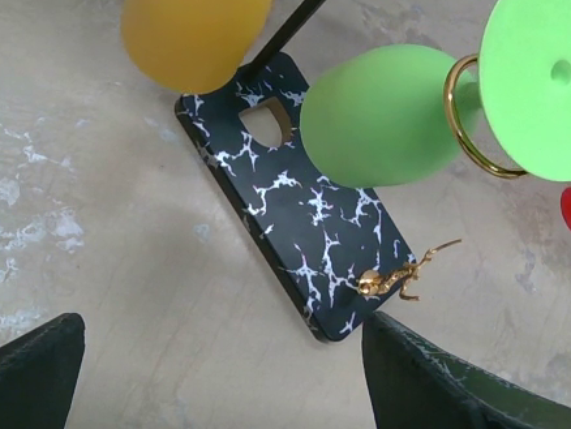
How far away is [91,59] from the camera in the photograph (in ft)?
1.413

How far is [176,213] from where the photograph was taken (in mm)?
430

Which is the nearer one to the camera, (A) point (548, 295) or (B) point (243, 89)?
(B) point (243, 89)

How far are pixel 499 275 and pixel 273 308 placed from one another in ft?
1.016

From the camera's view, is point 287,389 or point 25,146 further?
point 287,389

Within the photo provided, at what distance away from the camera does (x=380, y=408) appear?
0.129 m

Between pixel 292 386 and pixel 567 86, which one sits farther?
pixel 292 386

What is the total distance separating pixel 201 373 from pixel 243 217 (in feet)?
0.459

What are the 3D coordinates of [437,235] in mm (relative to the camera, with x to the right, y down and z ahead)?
(169, 24, 578)

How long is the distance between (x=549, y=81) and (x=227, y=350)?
1.043 feet

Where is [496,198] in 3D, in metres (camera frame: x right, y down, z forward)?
(0.260, -0.019, 0.647)

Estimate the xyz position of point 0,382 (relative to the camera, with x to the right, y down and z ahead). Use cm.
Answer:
(-5.5, 3.2, 9.2)

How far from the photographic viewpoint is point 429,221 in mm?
579

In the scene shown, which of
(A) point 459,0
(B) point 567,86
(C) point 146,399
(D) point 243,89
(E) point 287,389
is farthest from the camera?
(A) point 459,0

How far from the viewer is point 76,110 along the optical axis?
411 millimetres

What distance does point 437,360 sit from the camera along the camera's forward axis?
10.5cm

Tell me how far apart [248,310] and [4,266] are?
0.197 m

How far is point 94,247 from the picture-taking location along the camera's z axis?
1.271ft

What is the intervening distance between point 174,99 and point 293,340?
0.243 meters

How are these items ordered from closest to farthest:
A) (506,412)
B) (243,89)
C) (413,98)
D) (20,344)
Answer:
(506,412)
(20,344)
(413,98)
(243,89)

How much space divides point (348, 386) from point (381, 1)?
460 millimetres

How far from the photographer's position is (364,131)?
0.881 ft

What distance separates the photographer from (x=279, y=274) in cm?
45.4
